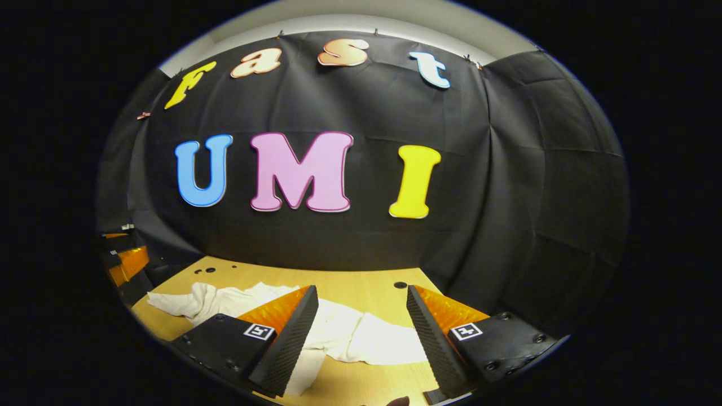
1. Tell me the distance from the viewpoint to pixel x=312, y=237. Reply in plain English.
Roughly 506 millimeters from the viewpoint.
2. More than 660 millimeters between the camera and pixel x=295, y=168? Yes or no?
no
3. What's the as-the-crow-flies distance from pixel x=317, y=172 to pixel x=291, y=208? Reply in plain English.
Estimated: 133 millimeters.
